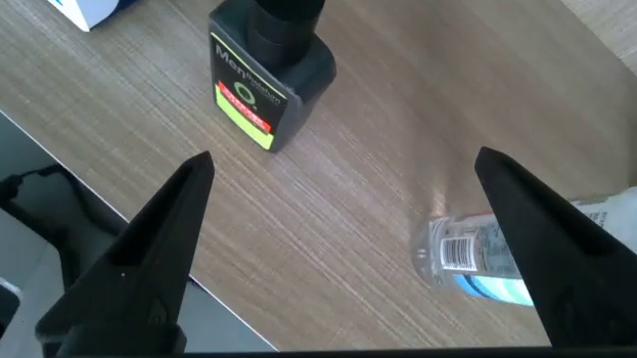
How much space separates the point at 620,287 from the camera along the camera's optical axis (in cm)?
6.8

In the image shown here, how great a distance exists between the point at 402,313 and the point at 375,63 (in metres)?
0.22

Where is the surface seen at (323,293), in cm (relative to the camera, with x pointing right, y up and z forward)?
(0.4, -8.8, 25.7)

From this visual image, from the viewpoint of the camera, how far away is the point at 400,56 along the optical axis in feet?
1.01

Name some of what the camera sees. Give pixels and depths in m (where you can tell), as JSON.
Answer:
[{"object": "clear bottle", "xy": [482, 258]}, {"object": "black pump bottle", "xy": [269, 82], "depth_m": 0.169}]

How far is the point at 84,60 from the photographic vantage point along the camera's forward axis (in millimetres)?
231

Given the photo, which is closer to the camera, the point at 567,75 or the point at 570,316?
the point at 570,316

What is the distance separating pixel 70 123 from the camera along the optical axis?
0.734 ft

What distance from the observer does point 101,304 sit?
0.06 m

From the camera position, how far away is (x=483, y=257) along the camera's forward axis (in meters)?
0.19

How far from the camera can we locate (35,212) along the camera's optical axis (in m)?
0.74

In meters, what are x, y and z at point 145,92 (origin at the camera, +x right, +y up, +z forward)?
(-0.126, 0.063, 0.240)

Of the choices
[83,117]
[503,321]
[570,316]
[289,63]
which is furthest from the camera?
[503,321]

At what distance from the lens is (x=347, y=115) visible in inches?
11.13

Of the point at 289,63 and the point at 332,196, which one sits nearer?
the point at 289,63

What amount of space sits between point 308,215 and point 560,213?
190 mm

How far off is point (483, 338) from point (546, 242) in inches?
9.83

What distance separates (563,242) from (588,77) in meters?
0.39
